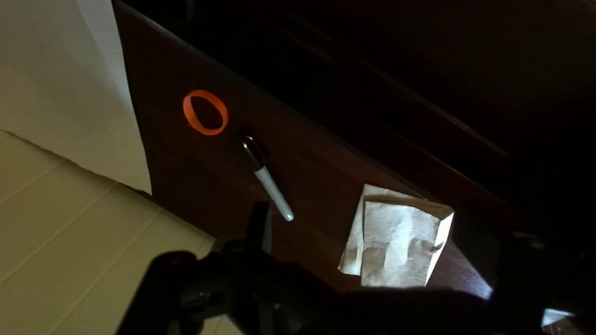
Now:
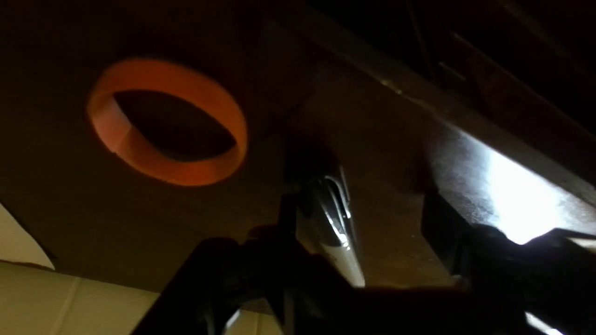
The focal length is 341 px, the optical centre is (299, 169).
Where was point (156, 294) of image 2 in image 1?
[193, 228]
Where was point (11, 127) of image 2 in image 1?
[160, 113]
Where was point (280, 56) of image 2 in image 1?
[234, 89]
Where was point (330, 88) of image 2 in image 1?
[249, 100]
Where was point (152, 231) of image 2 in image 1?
[196, 172]
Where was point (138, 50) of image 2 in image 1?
[199, 87]
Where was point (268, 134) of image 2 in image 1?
[234, 117]
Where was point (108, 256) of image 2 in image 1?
[176, 190]
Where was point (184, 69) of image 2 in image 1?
[209, 92]
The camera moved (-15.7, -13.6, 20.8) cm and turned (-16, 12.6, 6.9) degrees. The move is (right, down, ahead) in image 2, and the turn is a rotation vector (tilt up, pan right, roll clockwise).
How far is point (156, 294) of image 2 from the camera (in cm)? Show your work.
In image 1: (193, 228)
Lens distortion: small
With the camera's turn undone = (193, 228) rotated by (16, -12.6, -6.9) degrees = (108, 151)
Parallax in y = 151 - 294 = -143 px
Pixels from centre = 151 - 169 = -18 px
Depth = (focal length * move down - pixels from centre * move ahead) / parallax = (341 * (-13.6) - (-18) * 20.8) / (-143) = (-4637.6 - (-374.4)) / (-143) = -4263.2 / (-143) = 29.8 cm
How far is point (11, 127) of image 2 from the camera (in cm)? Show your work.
In image 1: (160, 113)
Lens distortion: small
With the camera's turn undone = (160, 113) rotated by (16, -12.6, -6.9) degrees = (29, 19)
Parallax in y = 19 - 127 = -108 px
Pixels from centre = 19 - 169 = -150 px
Depth = (focal length * move down - pixels from centre * move ahead) / parallax = (341 * (-13.6) - (-150) * 20.8) / (-108) = (-4637.6 - (-3120)) / (-108) = -1517.6 / (-108) = 14.1 cm
